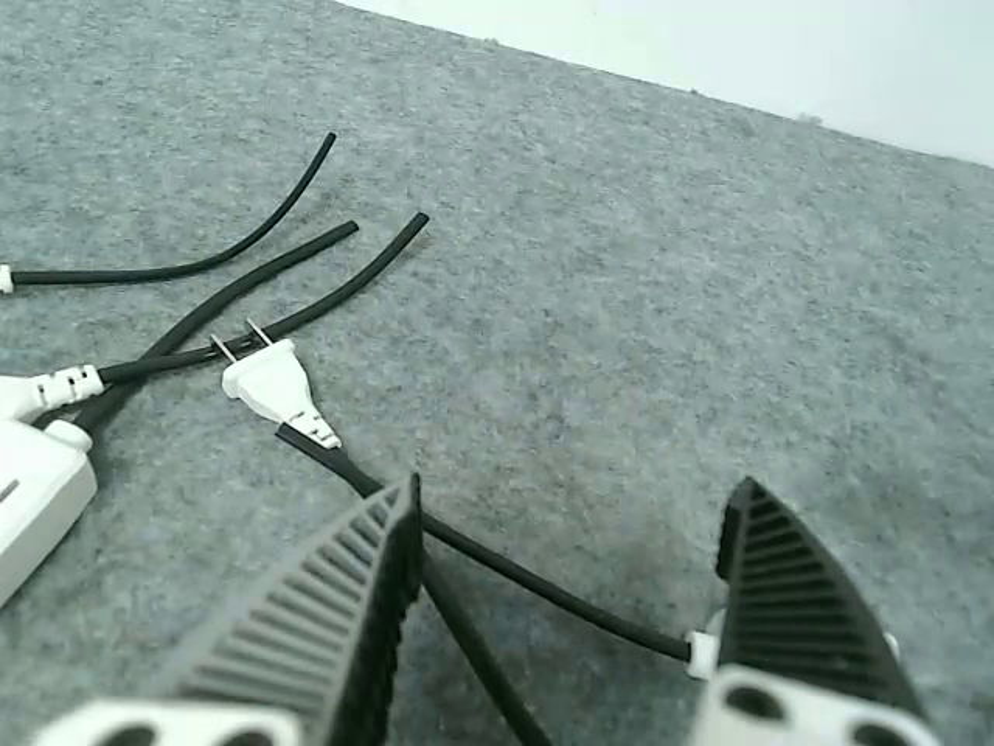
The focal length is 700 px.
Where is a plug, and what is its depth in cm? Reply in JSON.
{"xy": [267, 379], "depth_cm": 18.7}
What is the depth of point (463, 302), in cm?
22.8
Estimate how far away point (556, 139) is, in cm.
29.2
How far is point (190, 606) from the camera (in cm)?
15.8
